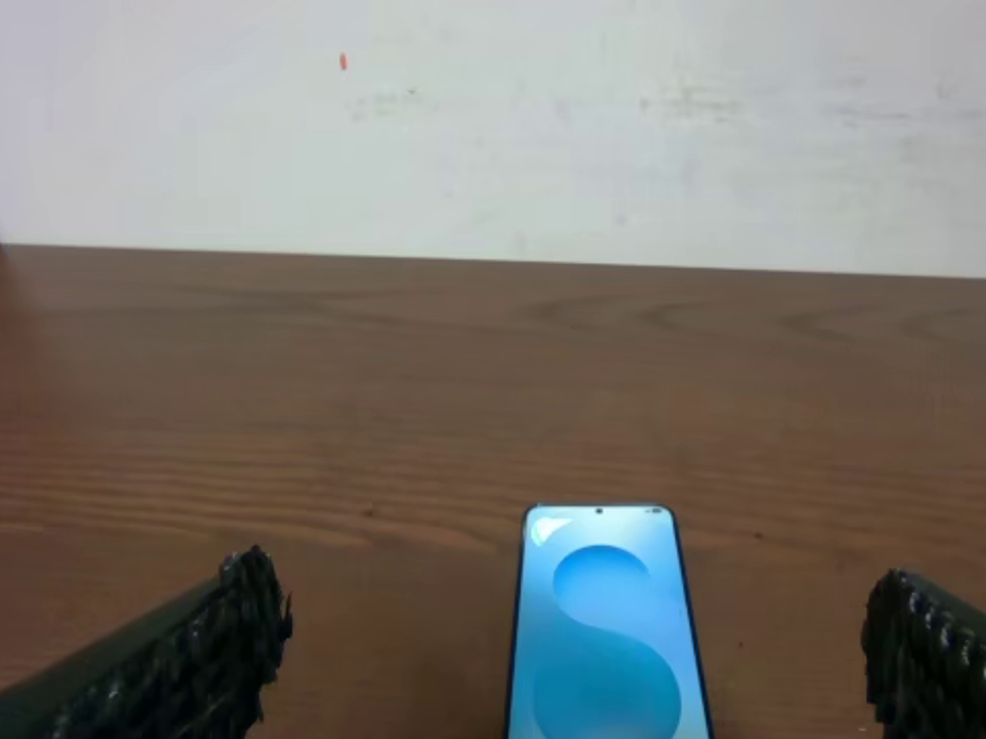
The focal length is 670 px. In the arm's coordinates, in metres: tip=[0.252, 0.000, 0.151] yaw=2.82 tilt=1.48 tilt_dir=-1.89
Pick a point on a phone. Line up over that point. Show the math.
Phone: pixel (604, 686)
Spot straight below the gripper: below the picture
Offset right in the picture ≈ 0.016 m
Offset up in the picture ≈ 0.094 m
Picture right, in the arm's axes = (cos(yaw), sin(yaw)) = (cos(2.82), sin(2.82)) = (-0.949, 0.316)
Picture up, in the arm's axes = (-sin(yaw), cos(yaw)) = (-0.316, -0.949)
Move = offset right × picture right + offset up × picture up = 0.016 × (-0.949, 0.316) + 0.094 × (-0.316, -0.949) = (-0.045, -0.084) m
New position = tip + move = (0.252, 0.000) + (-0.045, -0.084) = (0.207, -0.084) m
Distance to move = √((-0.045)² + (-0.084)²) = 0.095 m
Lined up before the move (within 0.02 m)? 0.095 ≥ 0.02, so no
